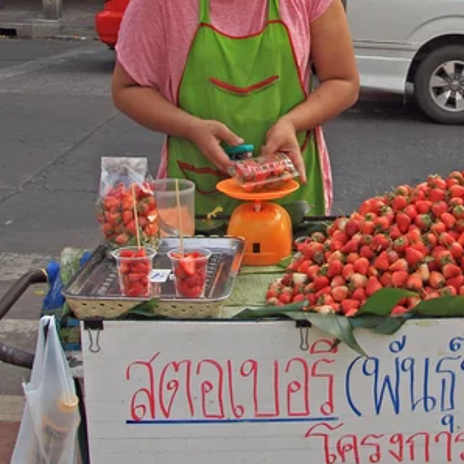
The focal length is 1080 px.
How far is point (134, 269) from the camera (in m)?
2.506
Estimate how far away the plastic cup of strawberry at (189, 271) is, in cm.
252.7
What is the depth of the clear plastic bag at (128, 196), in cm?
285.5
